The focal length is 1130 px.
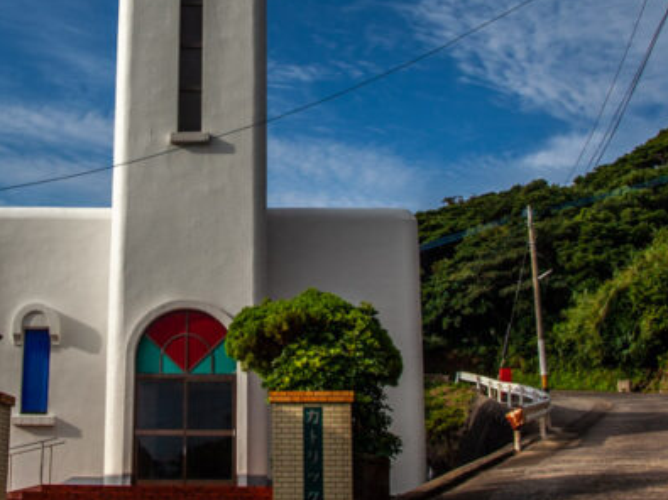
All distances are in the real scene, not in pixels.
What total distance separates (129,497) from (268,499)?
7.10 feet

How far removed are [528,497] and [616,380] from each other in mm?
28863

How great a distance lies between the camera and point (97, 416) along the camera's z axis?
1976cm

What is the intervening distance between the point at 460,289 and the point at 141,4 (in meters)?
29.6

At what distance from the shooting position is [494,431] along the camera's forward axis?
87.3ft

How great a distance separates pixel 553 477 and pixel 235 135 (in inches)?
311

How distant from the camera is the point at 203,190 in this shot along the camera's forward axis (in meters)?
19.9

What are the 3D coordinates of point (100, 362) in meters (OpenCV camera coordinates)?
(-4.16, 1.99, 20.06)

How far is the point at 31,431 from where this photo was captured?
19.6 m

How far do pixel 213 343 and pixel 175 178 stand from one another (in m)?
2.99

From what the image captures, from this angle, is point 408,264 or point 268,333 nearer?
point 268,333

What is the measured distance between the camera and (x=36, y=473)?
19.5 metres

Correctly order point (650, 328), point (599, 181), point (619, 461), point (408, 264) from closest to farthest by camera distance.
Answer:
point (619, 461) → point (408, 264) → point (650, 328) → point (599, 181)

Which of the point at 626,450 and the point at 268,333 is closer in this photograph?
the point at 268,333

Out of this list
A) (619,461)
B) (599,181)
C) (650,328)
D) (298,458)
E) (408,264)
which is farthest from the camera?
(599,181)

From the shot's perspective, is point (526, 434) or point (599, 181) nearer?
point (526, 434)

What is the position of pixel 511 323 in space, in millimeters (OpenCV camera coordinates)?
(7044, 2879, 46917)

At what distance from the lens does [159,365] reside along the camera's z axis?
19.6 metres

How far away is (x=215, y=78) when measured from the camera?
2028cm

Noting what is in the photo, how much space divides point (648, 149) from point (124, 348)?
4287 centimetres

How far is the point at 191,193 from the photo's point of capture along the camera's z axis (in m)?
19.9

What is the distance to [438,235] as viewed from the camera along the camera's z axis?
5680 centimetres

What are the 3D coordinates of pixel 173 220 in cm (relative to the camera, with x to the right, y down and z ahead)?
(-284, -53, 1980)
